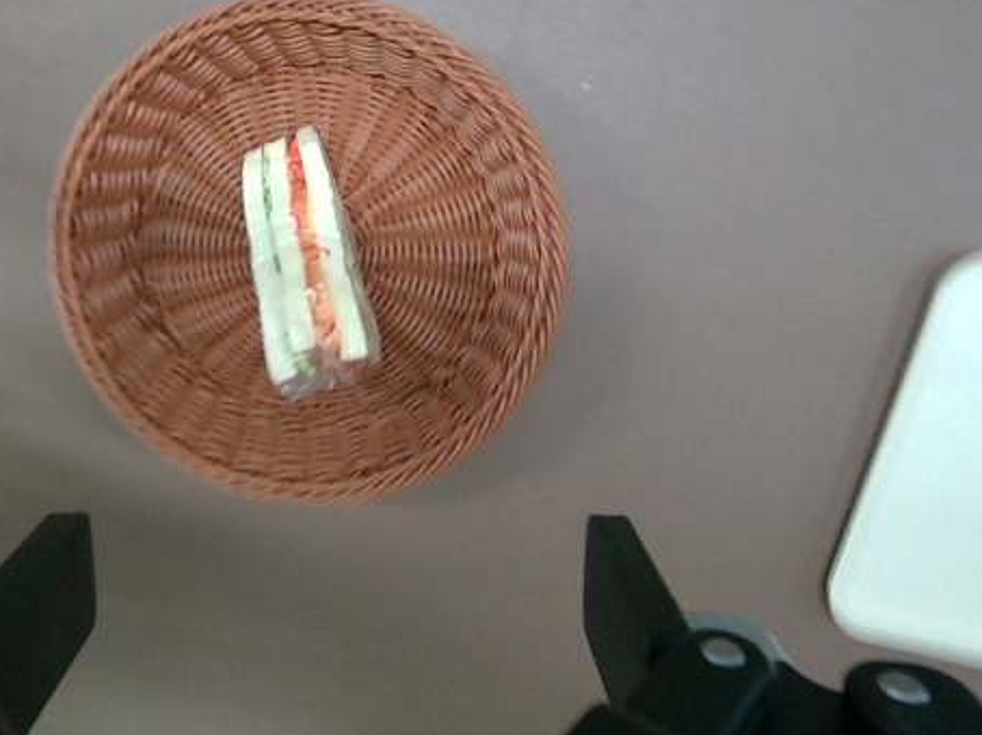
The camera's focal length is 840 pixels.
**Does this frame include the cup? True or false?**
False

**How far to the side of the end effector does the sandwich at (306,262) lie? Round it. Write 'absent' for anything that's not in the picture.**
Left: 4 cm

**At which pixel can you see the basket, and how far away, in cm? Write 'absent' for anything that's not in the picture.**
(457,141), 50 cm

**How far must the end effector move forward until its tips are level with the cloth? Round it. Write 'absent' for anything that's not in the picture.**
absent

